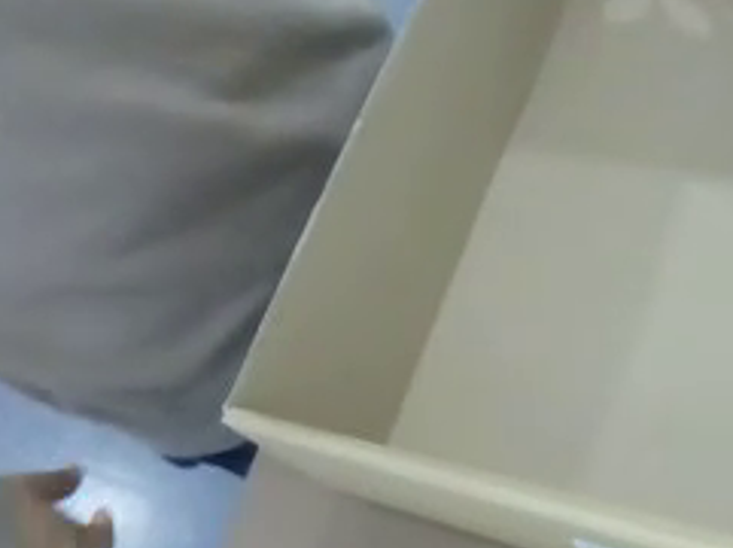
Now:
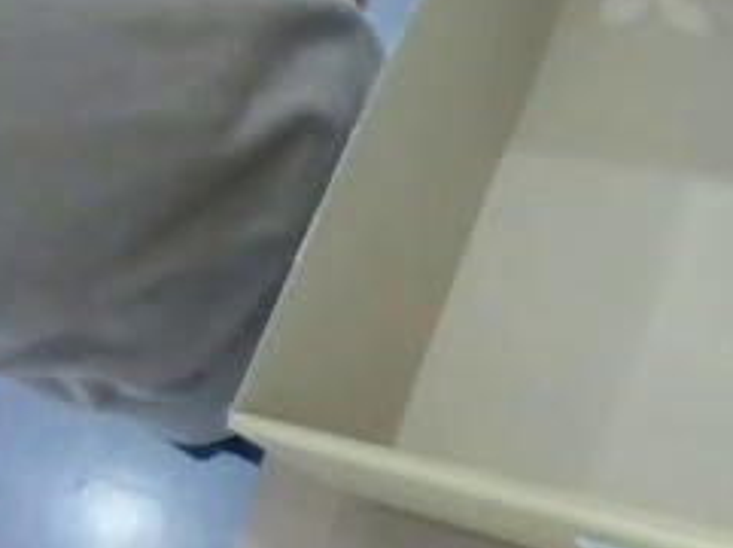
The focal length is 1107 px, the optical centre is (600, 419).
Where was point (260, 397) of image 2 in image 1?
[254, 392]
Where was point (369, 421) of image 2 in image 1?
[363, 419]
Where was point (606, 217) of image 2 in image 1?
[606, 218]
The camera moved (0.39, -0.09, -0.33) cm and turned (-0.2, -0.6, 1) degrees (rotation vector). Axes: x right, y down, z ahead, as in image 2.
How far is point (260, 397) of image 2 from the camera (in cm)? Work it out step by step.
Match in image 1: (254, 392)
Lens distortion: too large to triangulate
Estimated depth: about 43.2 cm
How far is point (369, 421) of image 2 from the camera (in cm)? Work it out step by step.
Match in image 1: (363, 419)
Lens distortion: small
Without the rotation = (363, 419) rotated by (0.2, 0.6, -1) degrees = (375, 419)
Disparity in x = 375 - 369 = 6 px, too small to triangulate
Estimated depth: about 50.6 cm
